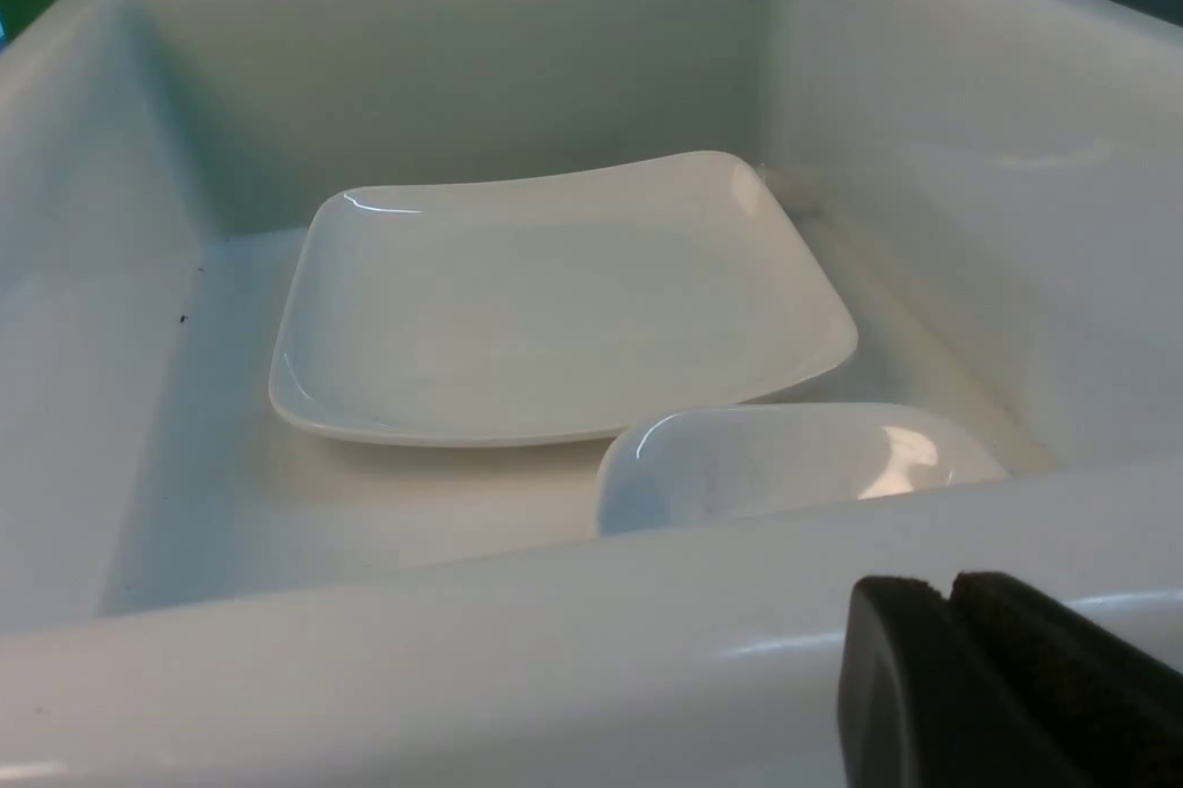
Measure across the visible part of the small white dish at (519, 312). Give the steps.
Actual size ~ 26.0 cm
Edge pixels: (279, 334), (824, 276)
Apparent size = sqrt((824 - 279)**2 + (334 - 276)**2) = 548 px
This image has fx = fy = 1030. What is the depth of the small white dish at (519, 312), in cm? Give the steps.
Depth = focal length * actual size / apparent size = 1030 * 26.0 / 548 = 48.9 cm
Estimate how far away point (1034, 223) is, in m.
0.38
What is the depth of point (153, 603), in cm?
35.7
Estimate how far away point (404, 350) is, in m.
0.48
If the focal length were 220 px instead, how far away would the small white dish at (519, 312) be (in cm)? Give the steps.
Depth = focal length * actual size / apparent size = 220 * 26.0 / 548 = 10.4 cm
